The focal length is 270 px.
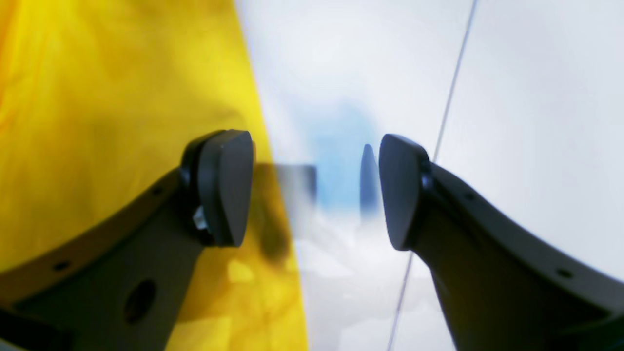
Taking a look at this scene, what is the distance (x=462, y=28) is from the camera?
128 mm

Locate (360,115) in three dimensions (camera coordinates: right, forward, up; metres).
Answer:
(0.023, 0.133, 0.030)

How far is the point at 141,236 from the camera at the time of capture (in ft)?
0.206

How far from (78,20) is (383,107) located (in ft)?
0.486

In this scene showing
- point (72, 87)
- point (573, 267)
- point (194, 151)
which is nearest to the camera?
point (573, 267)

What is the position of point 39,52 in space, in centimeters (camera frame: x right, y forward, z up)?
(-12.8, 12.3, 5.8)

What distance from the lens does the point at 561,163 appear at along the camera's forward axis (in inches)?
5.55

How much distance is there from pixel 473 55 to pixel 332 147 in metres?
0.082

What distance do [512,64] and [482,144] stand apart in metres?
0.041

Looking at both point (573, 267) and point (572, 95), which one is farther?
point (572, 95)

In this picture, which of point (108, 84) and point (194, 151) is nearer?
point (194, 151)

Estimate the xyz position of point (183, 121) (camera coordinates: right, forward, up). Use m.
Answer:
(-0.063, 0.130, 0.027)

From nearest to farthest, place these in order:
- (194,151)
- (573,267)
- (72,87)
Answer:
(573,267) → (194,151) → (72,87)

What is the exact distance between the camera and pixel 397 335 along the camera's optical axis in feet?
0.514

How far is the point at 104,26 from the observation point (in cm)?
12.2

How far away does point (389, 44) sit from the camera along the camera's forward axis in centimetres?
12.8

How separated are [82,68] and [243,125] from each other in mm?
79

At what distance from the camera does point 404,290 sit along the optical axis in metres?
0.151

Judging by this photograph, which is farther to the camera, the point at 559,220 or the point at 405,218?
the point at 559,220

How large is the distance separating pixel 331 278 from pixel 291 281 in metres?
0.022

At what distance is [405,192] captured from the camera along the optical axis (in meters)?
0.086

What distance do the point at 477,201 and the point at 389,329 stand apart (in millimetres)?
120

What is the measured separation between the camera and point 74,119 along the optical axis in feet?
0.421
